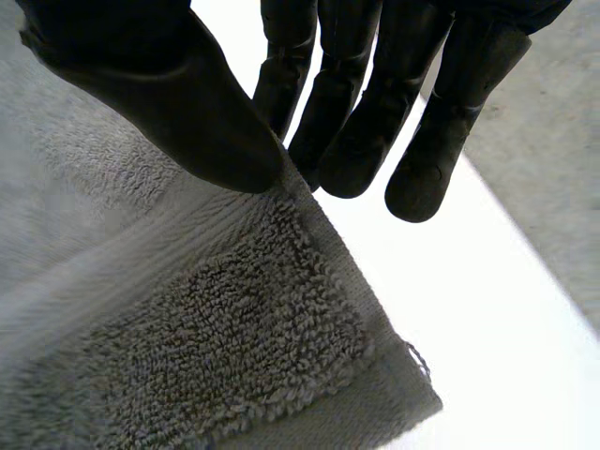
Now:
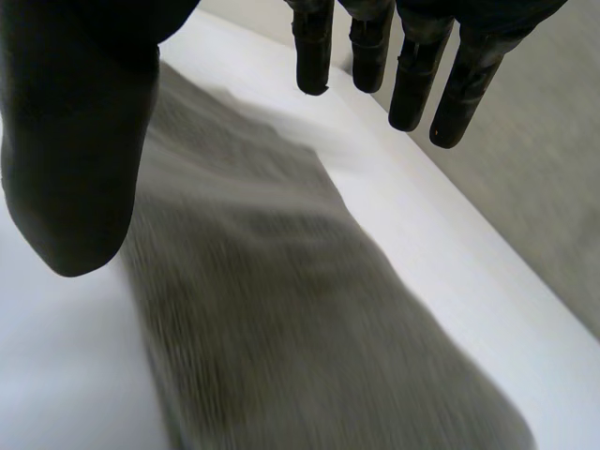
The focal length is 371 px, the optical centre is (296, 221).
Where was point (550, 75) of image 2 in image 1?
out of view
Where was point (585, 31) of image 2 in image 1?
out of view
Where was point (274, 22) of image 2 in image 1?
out of view
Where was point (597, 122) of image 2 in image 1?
out of view
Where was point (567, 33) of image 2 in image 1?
out of view
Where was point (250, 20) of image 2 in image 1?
out of view
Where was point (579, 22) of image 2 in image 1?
out of view
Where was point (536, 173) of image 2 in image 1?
out of view
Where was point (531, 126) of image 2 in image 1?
out of view
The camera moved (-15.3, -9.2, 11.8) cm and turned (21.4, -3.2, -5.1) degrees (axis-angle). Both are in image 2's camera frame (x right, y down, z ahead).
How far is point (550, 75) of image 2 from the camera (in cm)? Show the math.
In image 1: out of view, so can't triangulate
Estimated depth ≈ 57.8 cm
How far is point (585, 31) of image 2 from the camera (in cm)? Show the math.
In image 1: out of view, so can't triangulate
Estimated depth ≈ 54.5 cm
